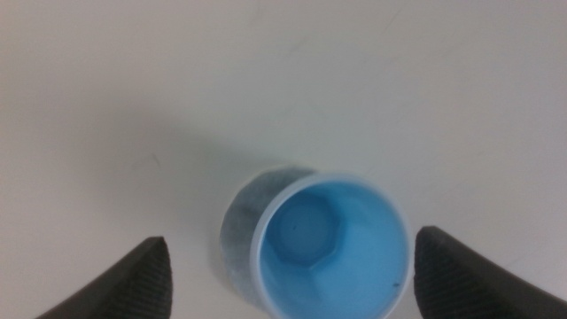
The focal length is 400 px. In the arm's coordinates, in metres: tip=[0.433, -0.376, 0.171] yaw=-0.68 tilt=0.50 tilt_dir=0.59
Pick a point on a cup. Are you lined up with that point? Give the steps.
Cup: pixel (317, 247)
Spot straight below the gripper: (262, 228)
Offset right in the image: about 0.033 m
Offset up in the image: about -0.014 m
Image right, in the arm's axes = (cos(yaw), sin(yaw)) = (cos(-0.68), sin(-0.68)) = (0.778, -0.629)
Image up, in the arm's axes = (-sin(yaw), cos(yaw)) = (0.629, 0.778)
Move = offset right * image right + offset up * image up = 0.033 * (0.778, -0.629) + (-0.014) * (0.629, 0.778) = (0.017, -0.032) m
Goal = tip + move = (0.433, -0.376) + (0.017, -0.032) = (0.450, -0.408) m
Distance to move = sqrt(0.017^2 + (-0.032)^2) = 0.036 m
Lined up (within 0.02 m)? 0.036 >= 0.02, so no
